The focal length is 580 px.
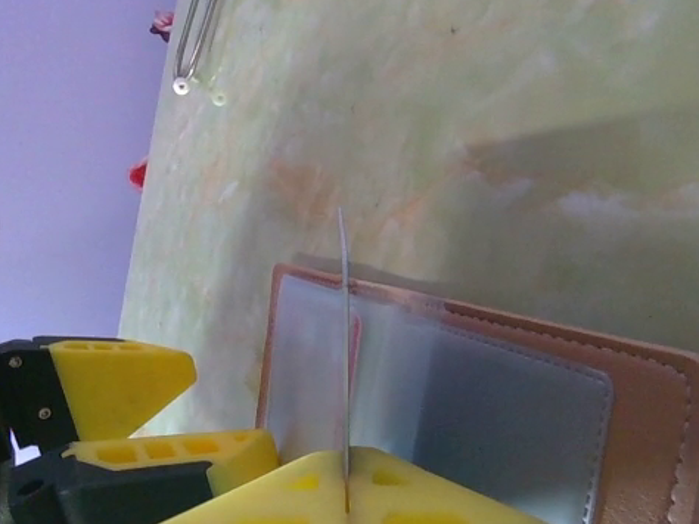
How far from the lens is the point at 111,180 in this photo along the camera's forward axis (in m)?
0.63

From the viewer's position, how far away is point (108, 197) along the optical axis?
2.081ft

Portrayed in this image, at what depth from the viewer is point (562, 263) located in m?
0.11

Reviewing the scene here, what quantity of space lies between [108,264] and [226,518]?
24.58 inches

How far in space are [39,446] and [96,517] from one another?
0.426 ft

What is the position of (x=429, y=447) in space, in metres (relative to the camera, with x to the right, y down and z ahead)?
(0.018, 0.042, 0.131)

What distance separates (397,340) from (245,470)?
63mm

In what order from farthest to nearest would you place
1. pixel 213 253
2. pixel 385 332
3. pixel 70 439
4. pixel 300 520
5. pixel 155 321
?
pixel 155 321
pixel 213 253
pixel 70 439
pixel 385 332
pixel 300 520

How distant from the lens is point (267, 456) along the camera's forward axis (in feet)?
0.60

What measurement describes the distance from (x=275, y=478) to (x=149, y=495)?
0.265 ft

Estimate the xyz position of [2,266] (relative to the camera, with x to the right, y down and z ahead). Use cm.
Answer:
(-36.3, 0.5, 58.7)

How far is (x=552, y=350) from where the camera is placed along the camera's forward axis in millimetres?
108

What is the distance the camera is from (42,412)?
24.3 centimetres

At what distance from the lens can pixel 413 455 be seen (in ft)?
0.45

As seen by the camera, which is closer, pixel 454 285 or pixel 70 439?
pixel 454 285

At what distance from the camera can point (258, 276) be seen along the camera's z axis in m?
0.25

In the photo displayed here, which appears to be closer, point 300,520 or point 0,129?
point 300,520

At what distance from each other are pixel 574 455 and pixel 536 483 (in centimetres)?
1.0

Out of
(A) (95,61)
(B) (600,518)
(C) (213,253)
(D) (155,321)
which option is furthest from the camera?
(A) (95,61)

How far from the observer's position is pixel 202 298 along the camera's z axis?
1.069 ft

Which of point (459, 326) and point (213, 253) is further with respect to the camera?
point (213, 253)

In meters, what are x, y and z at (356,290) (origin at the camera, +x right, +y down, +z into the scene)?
(0.002, 0.008, 0.168)

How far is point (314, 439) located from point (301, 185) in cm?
10.3
